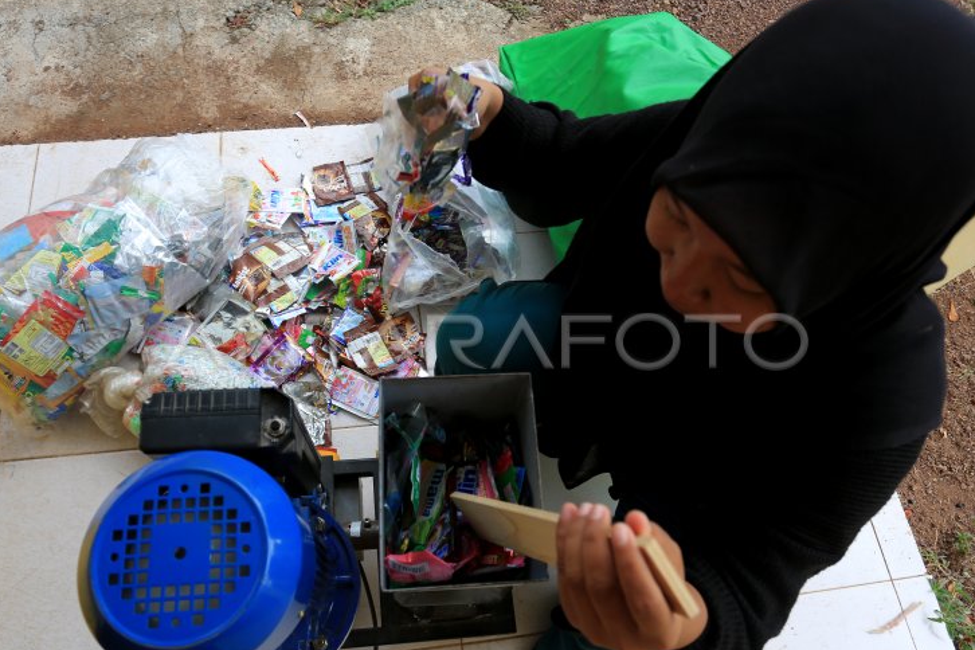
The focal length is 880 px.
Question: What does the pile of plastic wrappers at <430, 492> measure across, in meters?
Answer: 0.150

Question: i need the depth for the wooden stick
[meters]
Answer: 0.678

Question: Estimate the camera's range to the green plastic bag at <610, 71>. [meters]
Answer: 1.245

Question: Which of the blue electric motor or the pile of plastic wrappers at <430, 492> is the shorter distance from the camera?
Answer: blue electric motor

